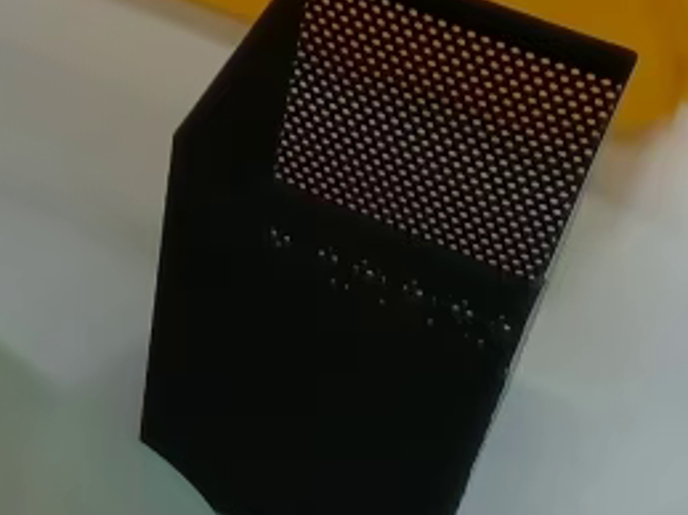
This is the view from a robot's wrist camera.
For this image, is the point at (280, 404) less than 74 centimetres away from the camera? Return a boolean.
true
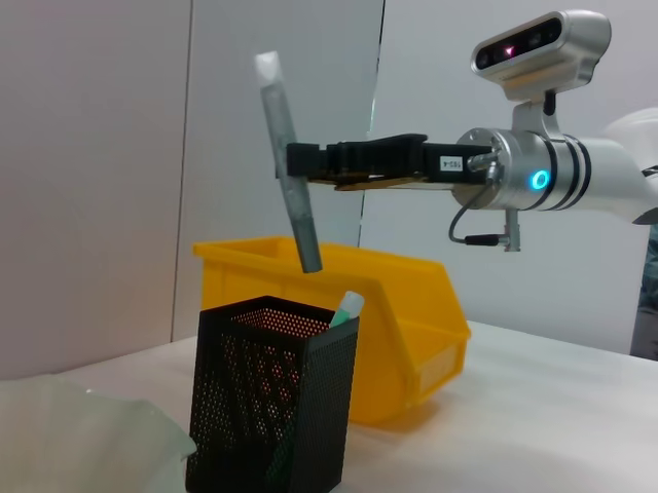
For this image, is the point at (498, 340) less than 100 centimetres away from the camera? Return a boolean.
true
